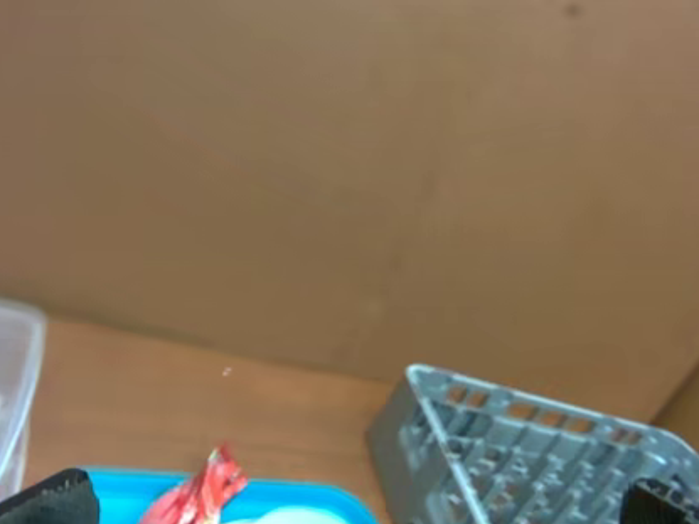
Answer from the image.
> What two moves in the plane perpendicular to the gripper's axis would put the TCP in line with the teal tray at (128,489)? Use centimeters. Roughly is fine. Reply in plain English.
To center the teal tray at (128,489) on the tool axis, the gripper moves 19cm to the left and 26cm down.
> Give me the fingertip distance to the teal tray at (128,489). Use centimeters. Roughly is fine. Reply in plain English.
The teal tray at (128,489) sits 41cm from the gripper's fingertips.
